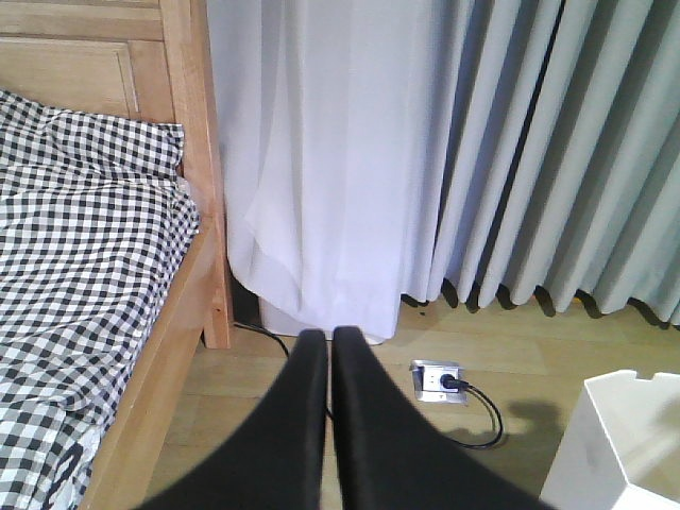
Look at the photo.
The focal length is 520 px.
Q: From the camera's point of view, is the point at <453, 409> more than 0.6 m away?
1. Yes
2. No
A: 1. Yes
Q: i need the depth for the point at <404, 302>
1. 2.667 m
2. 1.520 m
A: 2. 1.520 m
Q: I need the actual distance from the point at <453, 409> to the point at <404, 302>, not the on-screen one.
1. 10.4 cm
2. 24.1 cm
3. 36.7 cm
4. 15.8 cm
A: 3. 36.7 cm
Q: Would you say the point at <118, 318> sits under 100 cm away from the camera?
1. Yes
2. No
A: 1. Yes
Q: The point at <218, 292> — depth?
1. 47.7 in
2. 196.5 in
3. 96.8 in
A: 1. 47.7 in
